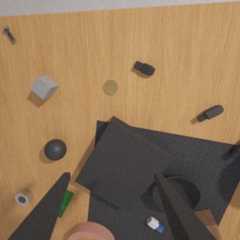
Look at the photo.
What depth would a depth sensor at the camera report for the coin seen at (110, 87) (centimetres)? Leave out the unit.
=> 26.1
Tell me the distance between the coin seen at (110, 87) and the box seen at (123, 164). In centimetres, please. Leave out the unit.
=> 13.2
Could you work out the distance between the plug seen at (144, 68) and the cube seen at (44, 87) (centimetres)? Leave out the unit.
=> 16.0
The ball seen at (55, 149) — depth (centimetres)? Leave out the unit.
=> 27.3
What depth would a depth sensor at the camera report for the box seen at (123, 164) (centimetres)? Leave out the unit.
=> 27.3
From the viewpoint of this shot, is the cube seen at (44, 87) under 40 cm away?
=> Yes
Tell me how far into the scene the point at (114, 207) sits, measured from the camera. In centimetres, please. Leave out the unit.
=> 34.0
